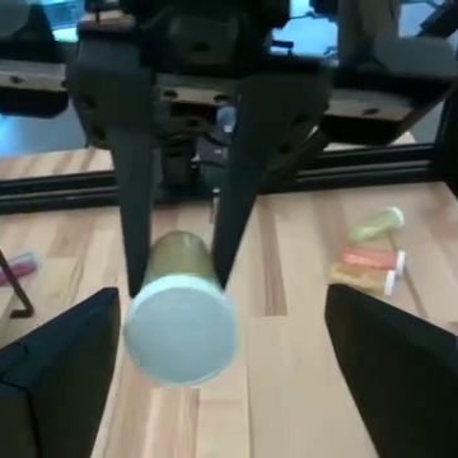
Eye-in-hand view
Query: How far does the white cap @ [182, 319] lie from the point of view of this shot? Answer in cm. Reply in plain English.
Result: It's about 9.4 centimeters away.
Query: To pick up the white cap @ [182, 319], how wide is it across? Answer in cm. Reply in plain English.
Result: Just about 2.6 centimeters.
